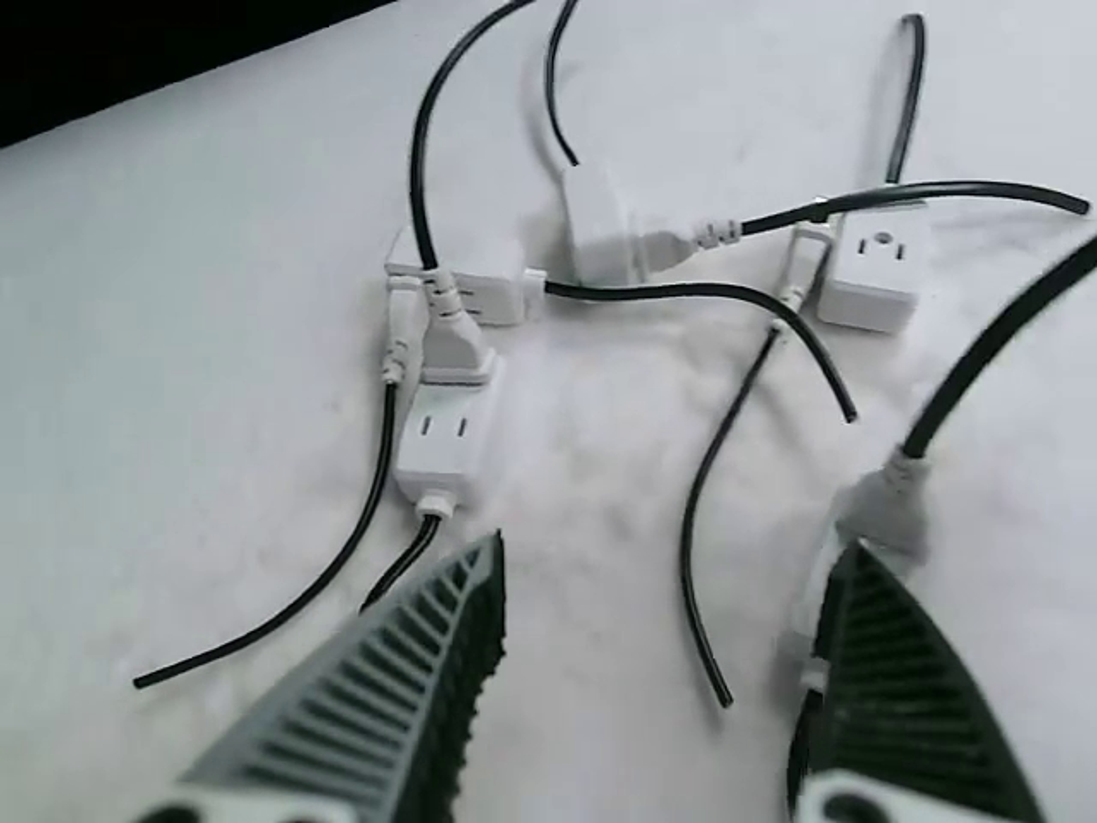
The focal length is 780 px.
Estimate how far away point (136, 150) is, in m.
0.32
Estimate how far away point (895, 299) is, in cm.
23.0
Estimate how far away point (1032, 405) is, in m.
0.22
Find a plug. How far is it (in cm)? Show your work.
Position in the image: (878, 266)
Edge pixels: (862, 328), (892, 205)
Size in the image = √((892 - 862)² + (328 - 205)²) = 127 px
True size ≈ 3.7 cm
Distance from the camera = focal length × true size / size in the image = 780 × 3.7 / 127 = 22.7 cm
